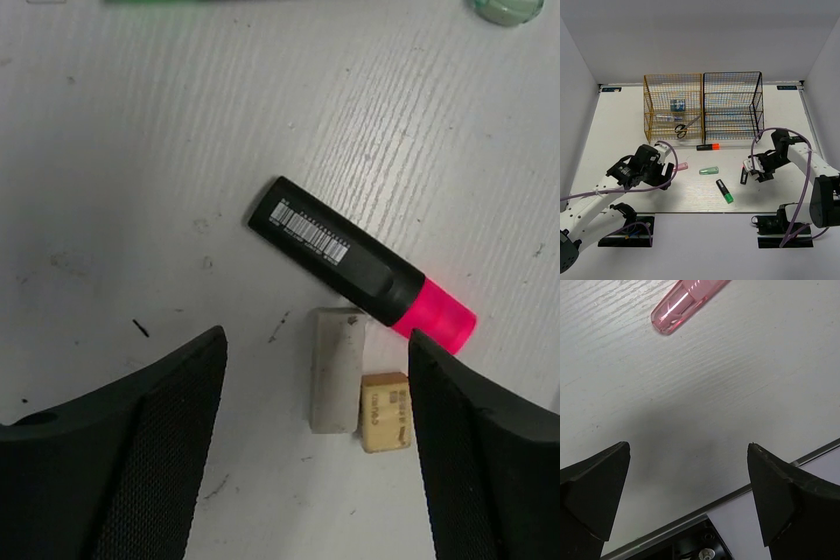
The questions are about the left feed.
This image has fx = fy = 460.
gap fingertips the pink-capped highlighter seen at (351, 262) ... 4.4 centimeters.
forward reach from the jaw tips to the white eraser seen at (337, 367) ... 1.5 centimeters.
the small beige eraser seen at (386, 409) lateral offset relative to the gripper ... Right 2.9 centimeters.
